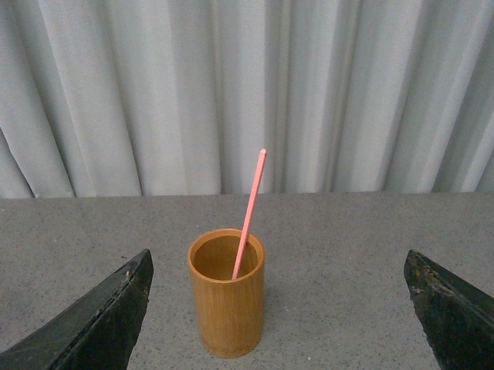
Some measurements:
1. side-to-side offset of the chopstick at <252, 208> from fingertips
Left: 0.4 cm
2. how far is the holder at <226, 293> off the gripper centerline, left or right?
Left: 2.8 cm
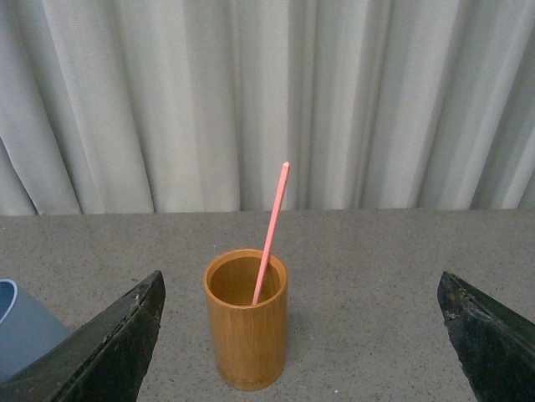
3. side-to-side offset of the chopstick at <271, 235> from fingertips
Left: 0.5 cm
